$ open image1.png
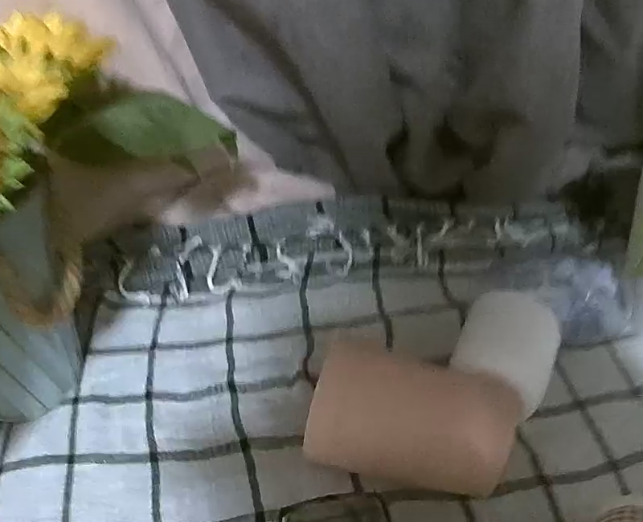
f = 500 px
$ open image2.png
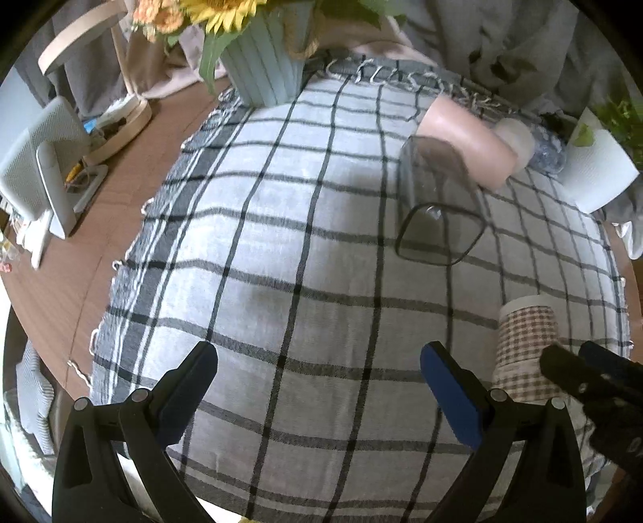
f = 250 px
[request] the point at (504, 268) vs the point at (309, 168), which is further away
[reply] point at (309, 168)
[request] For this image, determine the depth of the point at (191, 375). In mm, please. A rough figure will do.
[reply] 77
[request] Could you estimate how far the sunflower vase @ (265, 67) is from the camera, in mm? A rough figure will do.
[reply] 214
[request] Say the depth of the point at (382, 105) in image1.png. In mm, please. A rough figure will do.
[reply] 397
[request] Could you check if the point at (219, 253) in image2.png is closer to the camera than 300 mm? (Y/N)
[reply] Y
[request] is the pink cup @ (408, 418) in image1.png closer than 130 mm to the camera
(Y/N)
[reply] N
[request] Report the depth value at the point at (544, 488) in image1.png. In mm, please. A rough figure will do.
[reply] 261
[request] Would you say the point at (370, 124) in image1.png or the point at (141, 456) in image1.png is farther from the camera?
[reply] point at (370, 124) in image1.png
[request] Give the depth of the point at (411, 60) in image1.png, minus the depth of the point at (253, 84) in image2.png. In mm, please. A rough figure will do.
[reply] 117
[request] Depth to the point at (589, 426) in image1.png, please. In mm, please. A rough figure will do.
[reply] 297
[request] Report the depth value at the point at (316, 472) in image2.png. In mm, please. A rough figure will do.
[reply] 131
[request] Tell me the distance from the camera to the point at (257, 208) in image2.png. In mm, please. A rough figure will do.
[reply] 212
